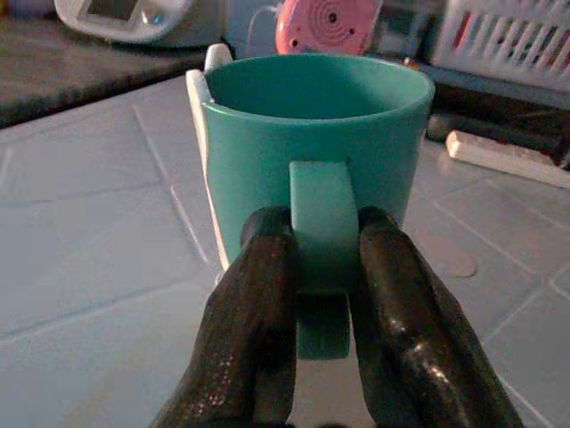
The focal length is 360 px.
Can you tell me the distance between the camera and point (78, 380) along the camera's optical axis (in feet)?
0.425

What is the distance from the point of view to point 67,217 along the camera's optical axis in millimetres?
211

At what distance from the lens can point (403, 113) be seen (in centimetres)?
9.7

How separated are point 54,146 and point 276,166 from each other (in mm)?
270

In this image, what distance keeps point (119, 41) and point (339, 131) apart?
0.704 metres

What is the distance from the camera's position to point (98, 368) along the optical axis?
13.5 centimetres

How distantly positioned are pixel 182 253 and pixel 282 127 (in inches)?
5.19

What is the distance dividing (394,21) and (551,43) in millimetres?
206

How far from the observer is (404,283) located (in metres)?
0.064

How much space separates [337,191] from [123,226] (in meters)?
0.168

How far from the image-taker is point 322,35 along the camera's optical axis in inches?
18.89

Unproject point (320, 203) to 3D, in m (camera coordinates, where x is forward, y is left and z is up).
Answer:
(0.081, -0.008, 0.001)

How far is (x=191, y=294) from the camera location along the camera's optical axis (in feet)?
0.573

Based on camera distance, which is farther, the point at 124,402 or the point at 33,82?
the point at 33,82

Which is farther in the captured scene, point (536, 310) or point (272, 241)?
point (536, 310)

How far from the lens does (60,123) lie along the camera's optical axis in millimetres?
331

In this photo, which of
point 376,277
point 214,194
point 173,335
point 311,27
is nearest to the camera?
point 376,277

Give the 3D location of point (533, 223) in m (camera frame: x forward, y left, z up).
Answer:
(0.313, -0.220, -0.013)

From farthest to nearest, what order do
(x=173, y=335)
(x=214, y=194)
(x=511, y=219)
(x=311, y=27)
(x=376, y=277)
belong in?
(x=311, y=27) > (x=511, y=219) > (x=173, y=335) > (x=214, y=194) > (x=376, y=277)

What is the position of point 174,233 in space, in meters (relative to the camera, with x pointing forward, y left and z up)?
(0.214, 0.066, -0.015)

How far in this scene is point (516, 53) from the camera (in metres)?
0.484

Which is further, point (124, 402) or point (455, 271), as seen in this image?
point (455, 271)

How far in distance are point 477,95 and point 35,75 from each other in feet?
1.930
